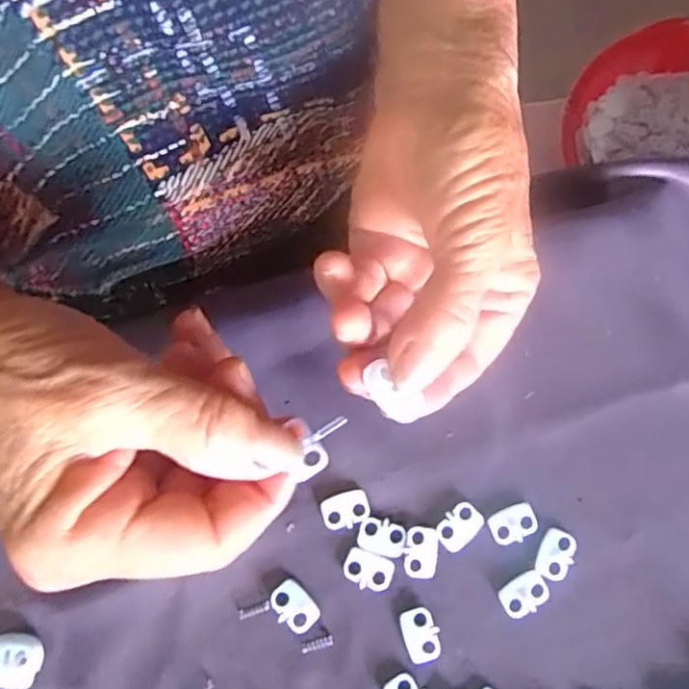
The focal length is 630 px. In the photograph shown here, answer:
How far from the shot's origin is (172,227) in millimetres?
292

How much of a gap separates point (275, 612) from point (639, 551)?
0.470 feet

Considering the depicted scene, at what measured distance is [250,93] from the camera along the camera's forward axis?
246 mm

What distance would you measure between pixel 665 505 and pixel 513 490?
61 mm

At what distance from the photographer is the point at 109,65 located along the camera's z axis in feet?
0.715

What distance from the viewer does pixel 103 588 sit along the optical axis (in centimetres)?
25.0

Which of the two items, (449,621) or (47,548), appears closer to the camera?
(47,548)

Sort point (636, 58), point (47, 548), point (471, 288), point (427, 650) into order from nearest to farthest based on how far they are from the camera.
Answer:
point (47, 548), point (471, 288), point (427, 650), point (636, 58)

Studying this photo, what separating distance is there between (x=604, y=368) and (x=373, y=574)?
0.128 meters

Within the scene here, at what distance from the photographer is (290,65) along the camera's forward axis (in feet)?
0.770

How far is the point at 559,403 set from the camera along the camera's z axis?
0.851 ft

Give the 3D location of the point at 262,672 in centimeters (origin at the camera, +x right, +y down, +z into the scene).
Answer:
(-3.0, 12.3, 24.1)

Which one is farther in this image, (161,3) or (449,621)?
(449,621)

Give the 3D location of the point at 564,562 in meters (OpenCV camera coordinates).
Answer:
(0.086, 0.085, 0.243)

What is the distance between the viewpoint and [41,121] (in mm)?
220

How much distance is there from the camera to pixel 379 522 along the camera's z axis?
25.1cm

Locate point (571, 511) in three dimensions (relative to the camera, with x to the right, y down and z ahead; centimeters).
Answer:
(9.1, 6.7, 24.9)

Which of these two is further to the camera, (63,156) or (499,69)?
(63,156)

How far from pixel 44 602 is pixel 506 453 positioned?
18.8cm

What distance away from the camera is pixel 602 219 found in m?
0.274

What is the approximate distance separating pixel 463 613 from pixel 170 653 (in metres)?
0.111

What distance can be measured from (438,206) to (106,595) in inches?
7.49

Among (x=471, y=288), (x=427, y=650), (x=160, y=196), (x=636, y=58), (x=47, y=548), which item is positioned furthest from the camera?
(x=636, y=58)
